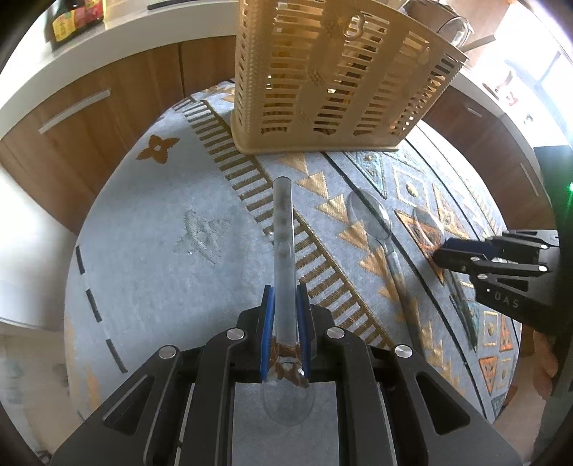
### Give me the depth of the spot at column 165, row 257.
roughly 13.3 centimetres

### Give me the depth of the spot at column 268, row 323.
roughly 8.8 centimetres

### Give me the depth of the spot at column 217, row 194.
roughly 15.7 centimetres

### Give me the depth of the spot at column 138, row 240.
roughly 13.3 centimetres

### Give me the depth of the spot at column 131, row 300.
roughly 11.8 centimetres

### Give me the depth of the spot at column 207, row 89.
roughly 23.2 centimetres

